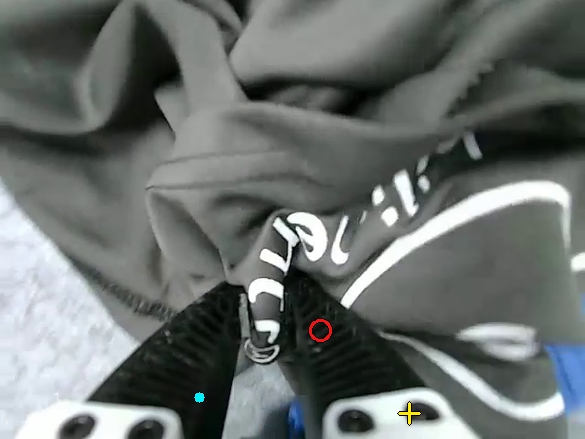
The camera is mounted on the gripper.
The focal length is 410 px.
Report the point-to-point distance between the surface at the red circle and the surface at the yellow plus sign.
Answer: Roughly 1.2 inches in a straight line.
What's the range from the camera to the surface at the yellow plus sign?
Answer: That's 2.9 inches.
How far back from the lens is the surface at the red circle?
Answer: 3.9 inches.
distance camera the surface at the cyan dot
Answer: The depth is 3.3 inches.
